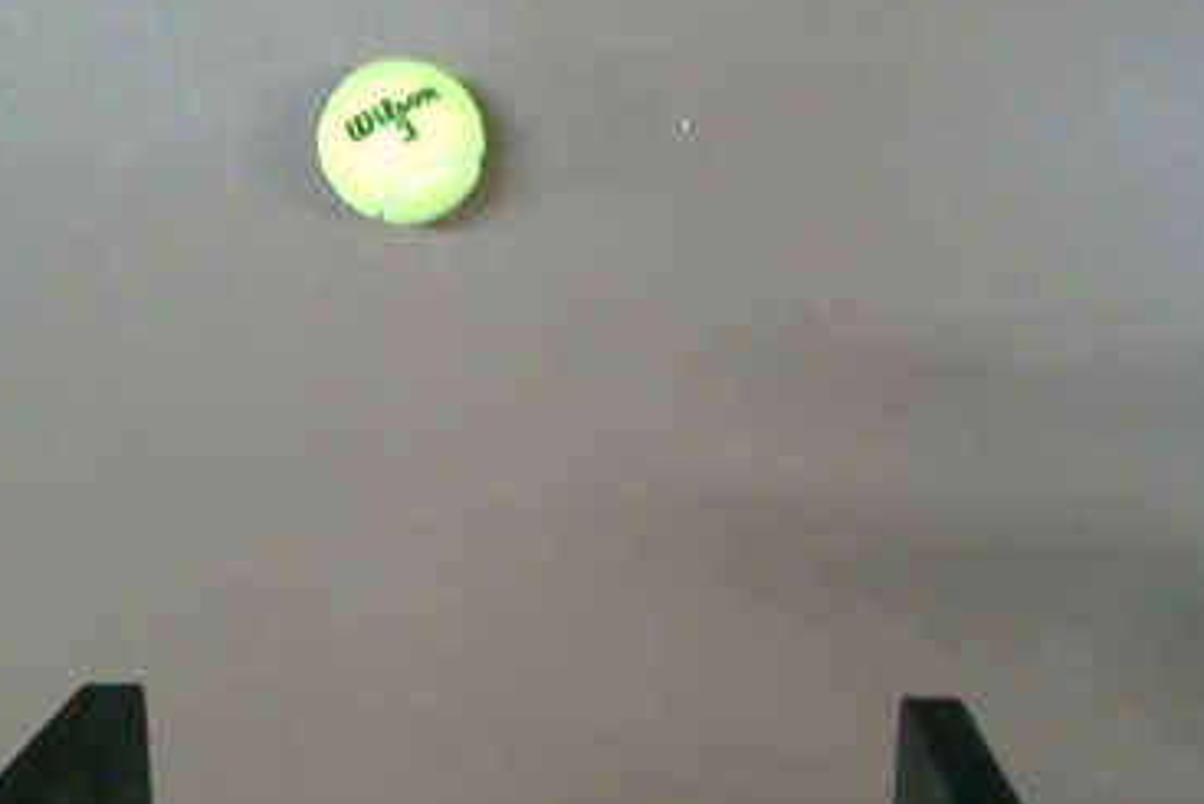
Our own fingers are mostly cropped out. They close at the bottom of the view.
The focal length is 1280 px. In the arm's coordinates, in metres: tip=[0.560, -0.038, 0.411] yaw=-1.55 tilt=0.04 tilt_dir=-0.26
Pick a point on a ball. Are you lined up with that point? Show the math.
Ball: pixel (401, 132)
Spot straight below the gripper: (572, 381)
Error right in the image ~ -0.066 m
Error up in the image ~ 0.108 m
Image right, in the arm's axes = (cos(yaw), sin(yaw)) = (cos(-1.55), sin(-1.55)) = (0.021, -1.000)
Image up, in the arm's axes = (-sin(yaw), cos(yaw)) = (1.000, 0.021)
Move = error right * image right + error up * image up = -0.066 * (0.021, -1.000) + 0.108 * (1.000, 0.021) = (0.107, 0.068) m
Goal = tip + move = (0.560, -0.038) + (0.107, 0.068) = (0.667, 0.030) m
Length of the move = sqrt(0.107**2 + 0.068**2) = 0.127 m
Lined up (within 0.02 m)? 0.127 >= 0.02, so no
